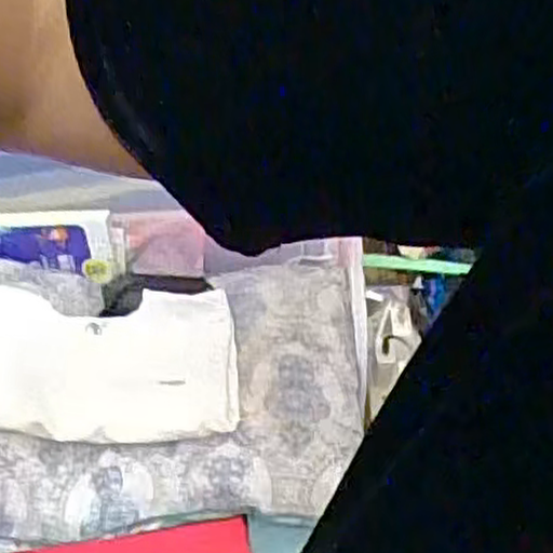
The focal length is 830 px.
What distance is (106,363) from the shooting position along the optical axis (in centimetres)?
95.4

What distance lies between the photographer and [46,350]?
0.951 m

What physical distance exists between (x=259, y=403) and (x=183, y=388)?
0.089m

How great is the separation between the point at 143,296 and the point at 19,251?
0.619 feet

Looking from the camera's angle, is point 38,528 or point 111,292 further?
point 111,292

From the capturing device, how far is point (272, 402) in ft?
3.053

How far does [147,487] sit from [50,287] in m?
0.284

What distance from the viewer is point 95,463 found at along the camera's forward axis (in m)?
0.918

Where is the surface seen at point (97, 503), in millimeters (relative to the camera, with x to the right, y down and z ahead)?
(-195, 248, 909)

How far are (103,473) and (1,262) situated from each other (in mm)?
322

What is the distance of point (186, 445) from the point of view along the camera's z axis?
3.019ft

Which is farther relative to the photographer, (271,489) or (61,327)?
(61,327)

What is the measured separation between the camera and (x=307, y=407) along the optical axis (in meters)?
0.924

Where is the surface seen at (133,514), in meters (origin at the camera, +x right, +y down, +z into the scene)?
(-0.156, 0.260, 0.911)

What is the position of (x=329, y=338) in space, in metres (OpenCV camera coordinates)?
(0.062, 0.072, 0.969)

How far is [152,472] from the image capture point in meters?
0.918

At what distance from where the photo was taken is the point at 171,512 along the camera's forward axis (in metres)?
0.914

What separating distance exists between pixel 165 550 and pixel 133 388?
183mm

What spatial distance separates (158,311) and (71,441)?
0.583ft

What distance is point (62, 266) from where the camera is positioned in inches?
42.35

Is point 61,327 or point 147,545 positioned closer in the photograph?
point 147,545
